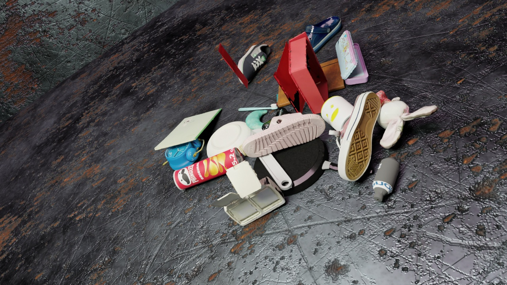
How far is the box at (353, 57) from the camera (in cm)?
119.4
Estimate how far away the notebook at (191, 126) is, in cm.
135.6
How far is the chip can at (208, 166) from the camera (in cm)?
115.2
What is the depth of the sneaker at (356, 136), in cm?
91.3
